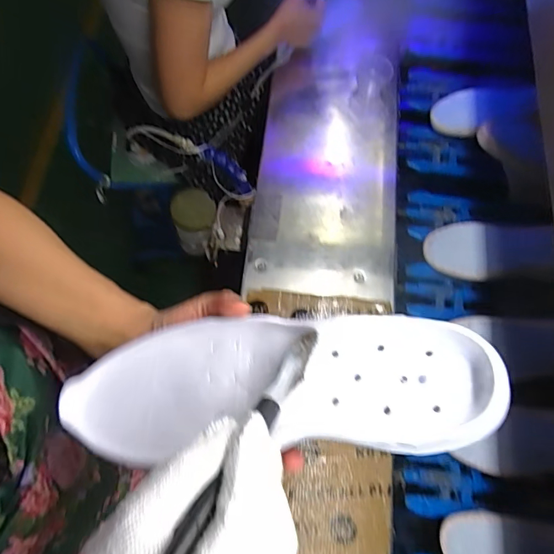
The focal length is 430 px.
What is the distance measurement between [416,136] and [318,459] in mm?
592

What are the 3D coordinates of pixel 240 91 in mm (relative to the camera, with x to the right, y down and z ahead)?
(-74, -378, 874)

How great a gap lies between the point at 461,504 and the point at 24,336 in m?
0.576

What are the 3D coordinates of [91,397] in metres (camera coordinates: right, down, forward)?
(-0.124, 0.080, 0.286)

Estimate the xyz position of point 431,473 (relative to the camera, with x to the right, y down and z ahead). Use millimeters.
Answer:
(214, 271, 593)

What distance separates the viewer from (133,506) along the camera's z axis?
0.196 meters

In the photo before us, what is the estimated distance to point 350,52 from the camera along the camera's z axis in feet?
2.716

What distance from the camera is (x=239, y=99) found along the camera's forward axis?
87.8 centimetres

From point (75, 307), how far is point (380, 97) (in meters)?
0.663

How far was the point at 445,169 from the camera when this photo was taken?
77.6 cm

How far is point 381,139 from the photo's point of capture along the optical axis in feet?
2.411

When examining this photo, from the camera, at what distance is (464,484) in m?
0.595

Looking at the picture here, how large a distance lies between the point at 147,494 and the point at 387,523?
0.452 m

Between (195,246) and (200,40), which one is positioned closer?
(200,40)

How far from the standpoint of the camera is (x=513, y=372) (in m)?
0.618

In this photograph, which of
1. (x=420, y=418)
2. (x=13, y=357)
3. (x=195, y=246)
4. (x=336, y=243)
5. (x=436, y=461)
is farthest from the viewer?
(x=195, y=246)

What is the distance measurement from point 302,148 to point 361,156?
0.104 m

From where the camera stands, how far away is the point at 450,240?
2.258 feet

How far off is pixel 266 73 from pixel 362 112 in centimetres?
21.3

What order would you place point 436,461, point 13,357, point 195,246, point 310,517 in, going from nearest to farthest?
point 13,357 < point 310,517 < point 436,461 < point 195,246

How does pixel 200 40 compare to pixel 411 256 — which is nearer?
pixel 200 40

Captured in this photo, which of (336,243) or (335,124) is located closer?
(336,243)

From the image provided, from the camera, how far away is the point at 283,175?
0.735 meters
